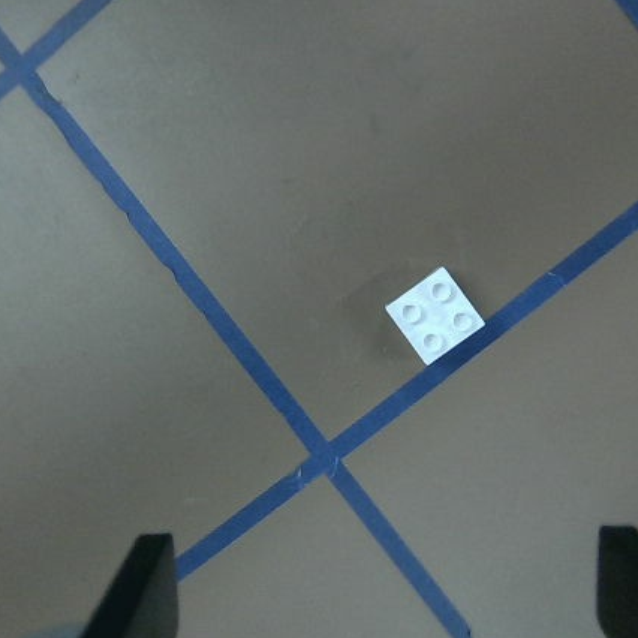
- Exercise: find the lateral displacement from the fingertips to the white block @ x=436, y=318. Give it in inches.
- right by 1.4 inches
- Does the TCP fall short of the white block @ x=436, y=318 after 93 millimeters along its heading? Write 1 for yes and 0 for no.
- 1
